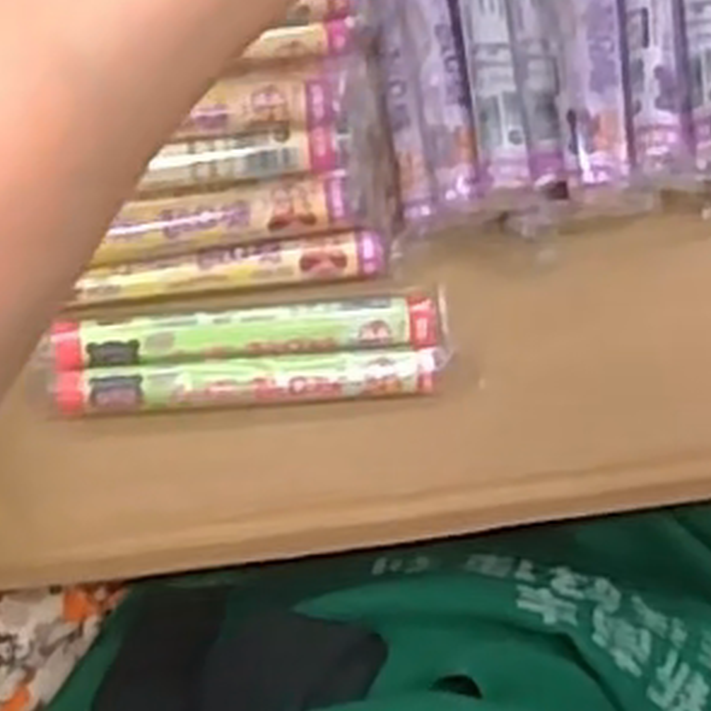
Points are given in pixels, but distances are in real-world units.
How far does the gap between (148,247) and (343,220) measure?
7.2 centimetres

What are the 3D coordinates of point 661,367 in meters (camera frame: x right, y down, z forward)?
(0.121, 0.005, 0.538)

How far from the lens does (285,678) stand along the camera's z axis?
419 millimetres

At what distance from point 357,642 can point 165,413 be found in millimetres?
127

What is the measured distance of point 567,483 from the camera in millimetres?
533

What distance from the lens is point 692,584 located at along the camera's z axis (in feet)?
1.75

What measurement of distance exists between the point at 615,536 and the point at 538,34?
0.644 feet

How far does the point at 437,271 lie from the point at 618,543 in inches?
5.06

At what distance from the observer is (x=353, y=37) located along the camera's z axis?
1.665ft

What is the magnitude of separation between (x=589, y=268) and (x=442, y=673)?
0.18 m

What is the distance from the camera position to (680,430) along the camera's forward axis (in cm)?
53.7

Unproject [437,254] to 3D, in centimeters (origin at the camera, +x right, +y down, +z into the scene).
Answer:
(3.2, -3.9, 52.8)

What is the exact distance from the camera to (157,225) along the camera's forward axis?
0.50 meters

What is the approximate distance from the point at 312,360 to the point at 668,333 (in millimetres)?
143

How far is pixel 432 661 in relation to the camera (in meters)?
0.43

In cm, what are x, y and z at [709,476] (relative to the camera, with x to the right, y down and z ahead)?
(14.0, 4.7, 53.6)

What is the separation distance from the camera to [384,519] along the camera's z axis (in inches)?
20.82

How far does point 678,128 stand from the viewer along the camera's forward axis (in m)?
0.51
